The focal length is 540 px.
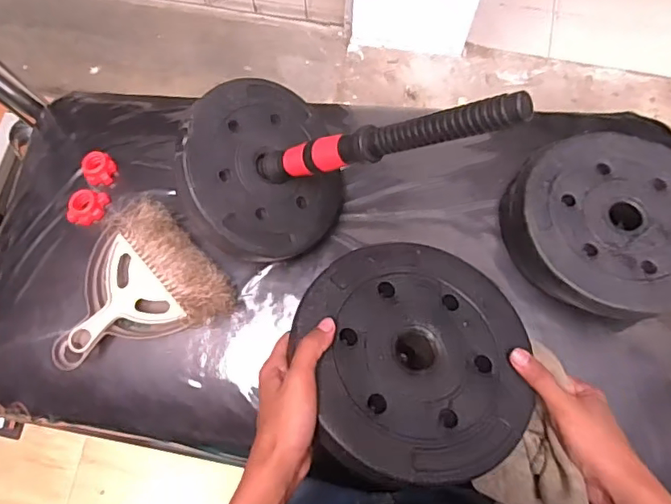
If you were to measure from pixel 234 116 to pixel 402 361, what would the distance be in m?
0.29

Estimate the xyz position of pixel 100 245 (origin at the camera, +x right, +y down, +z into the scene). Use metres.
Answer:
(-0.273, -0.007, 0.591)

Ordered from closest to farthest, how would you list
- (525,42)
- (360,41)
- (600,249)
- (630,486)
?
(630,486) < (600,249) < (360,41) < (525,42)

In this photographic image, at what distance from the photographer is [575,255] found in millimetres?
528

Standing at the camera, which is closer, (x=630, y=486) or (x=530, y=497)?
(x=630, y=486)

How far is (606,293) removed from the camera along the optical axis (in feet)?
1.70

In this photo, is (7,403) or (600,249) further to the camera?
(7,403)

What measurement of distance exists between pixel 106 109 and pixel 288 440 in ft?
1.82

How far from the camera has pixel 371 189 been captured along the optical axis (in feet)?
2.07

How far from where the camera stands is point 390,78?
1.33m

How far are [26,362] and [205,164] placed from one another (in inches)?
13.42

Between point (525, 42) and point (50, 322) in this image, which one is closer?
point (50, 322)

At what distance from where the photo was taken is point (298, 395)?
38.8cm

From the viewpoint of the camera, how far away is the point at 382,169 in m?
0.64

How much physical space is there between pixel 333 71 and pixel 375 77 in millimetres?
121

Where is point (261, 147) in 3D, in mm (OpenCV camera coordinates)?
(-79, -108, 549)

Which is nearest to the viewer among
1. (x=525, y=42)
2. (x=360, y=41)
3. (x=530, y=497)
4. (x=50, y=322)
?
(x=530, y=497)

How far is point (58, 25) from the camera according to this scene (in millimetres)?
1430

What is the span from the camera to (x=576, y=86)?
4.400 ft

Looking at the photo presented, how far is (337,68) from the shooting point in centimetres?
139.0

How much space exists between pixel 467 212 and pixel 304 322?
0.26 metres

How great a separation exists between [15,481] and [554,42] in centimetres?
188.6

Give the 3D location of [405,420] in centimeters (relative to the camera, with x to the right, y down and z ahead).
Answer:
(5.0, 12.5, 41.1)
